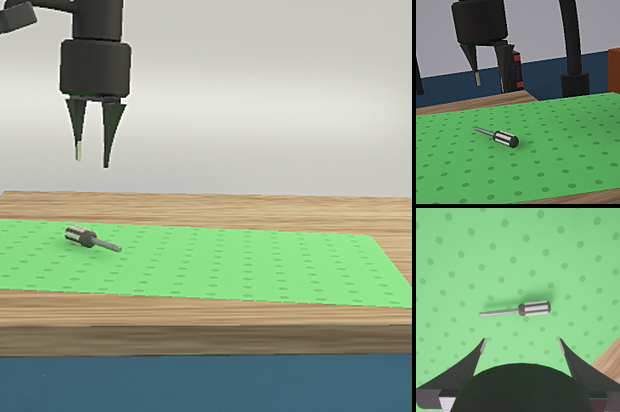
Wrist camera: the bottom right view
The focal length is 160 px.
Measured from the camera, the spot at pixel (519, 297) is 25.6 cm away.
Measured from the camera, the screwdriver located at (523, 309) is 24.1 cm away.
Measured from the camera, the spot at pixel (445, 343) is 28.9 cm away.
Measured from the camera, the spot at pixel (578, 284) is 24.6 cm away.
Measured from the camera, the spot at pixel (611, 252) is 23.0 cm away.
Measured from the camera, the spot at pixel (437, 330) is 28.0 cm away.
